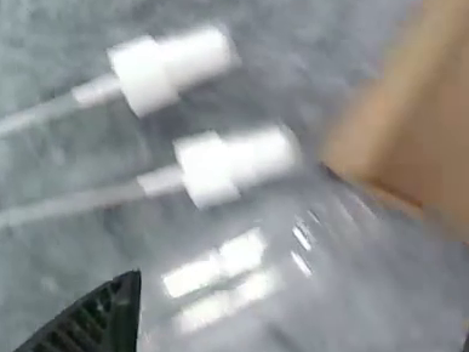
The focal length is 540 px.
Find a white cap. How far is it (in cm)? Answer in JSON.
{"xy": [154, 69], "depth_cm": 20.6}
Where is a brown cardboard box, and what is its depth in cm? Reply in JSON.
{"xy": [463, 132], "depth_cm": 21.4}
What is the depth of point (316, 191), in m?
0.211
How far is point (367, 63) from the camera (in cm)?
20.4
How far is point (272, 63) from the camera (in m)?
0.206
